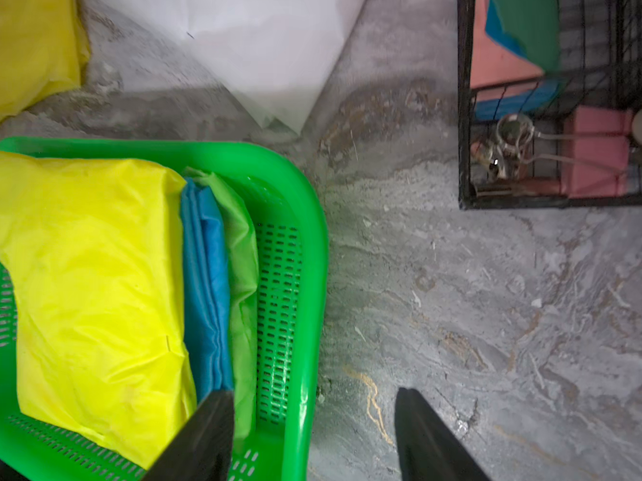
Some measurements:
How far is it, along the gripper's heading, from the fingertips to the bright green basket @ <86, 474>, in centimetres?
8.9 cm
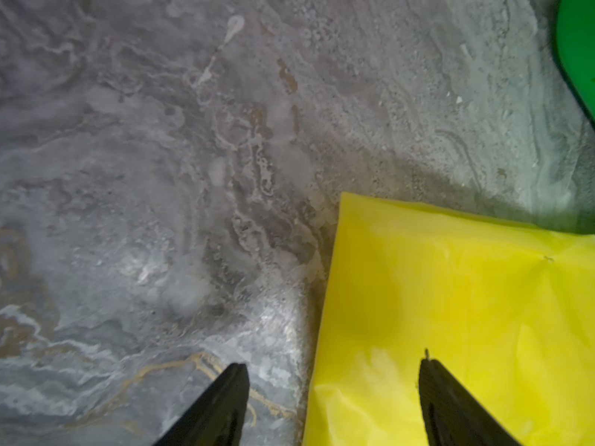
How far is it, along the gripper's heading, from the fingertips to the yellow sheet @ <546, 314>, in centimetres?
5.7 cm
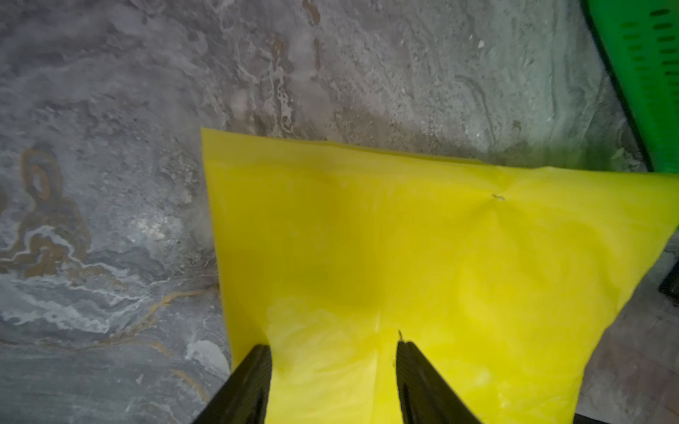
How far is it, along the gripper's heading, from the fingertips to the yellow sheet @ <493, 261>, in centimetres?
5.0 cm
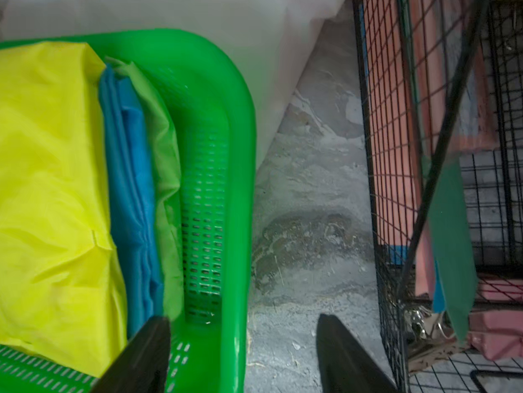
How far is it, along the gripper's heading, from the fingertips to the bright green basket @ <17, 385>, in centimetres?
6.4 cm
